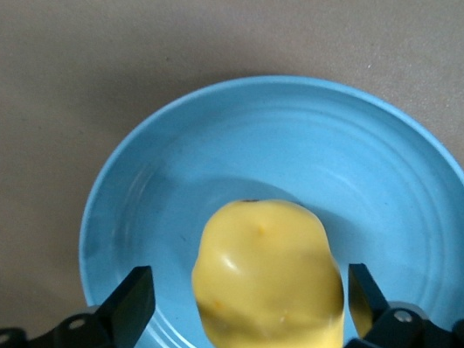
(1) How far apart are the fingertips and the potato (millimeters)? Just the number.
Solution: 36
